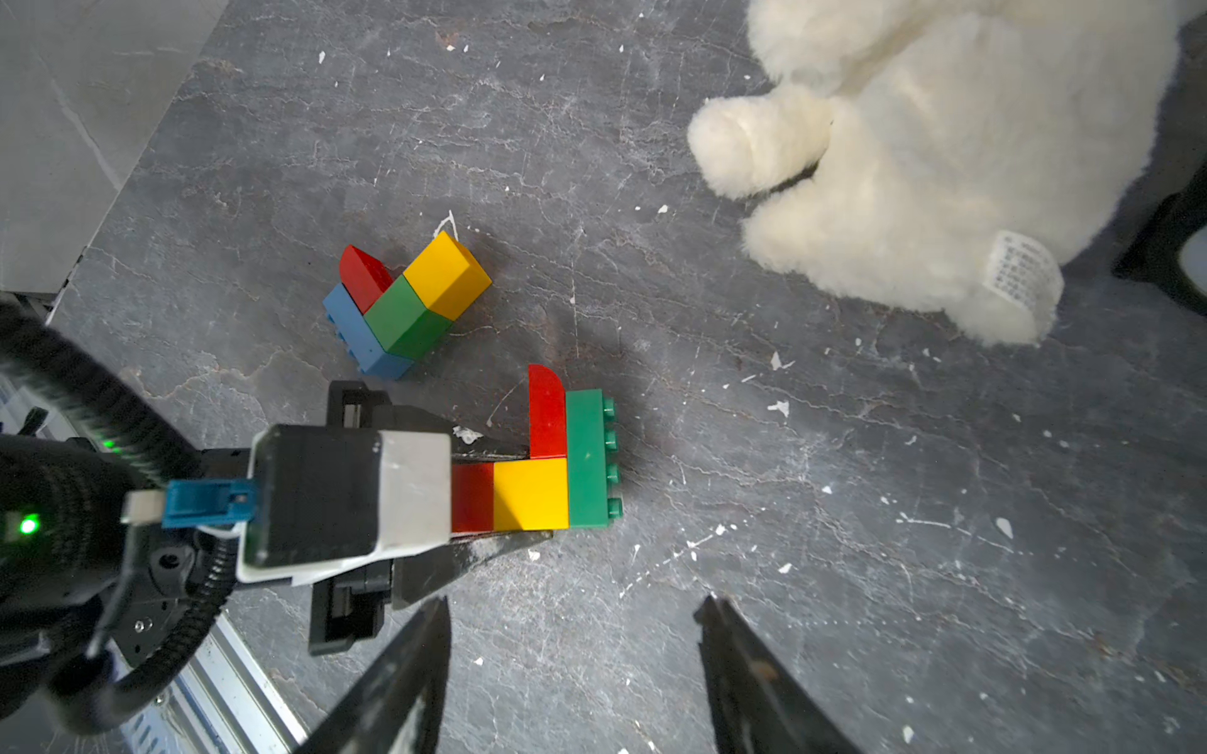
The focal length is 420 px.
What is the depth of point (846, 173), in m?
0.186
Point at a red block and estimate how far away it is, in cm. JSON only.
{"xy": [366, 278], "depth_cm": 28.2}
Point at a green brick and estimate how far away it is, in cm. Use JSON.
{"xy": [408, 328], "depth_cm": 26.9}
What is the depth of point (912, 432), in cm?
21.8
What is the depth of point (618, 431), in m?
0.257
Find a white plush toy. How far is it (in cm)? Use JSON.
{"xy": [970, 116], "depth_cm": 12.4}
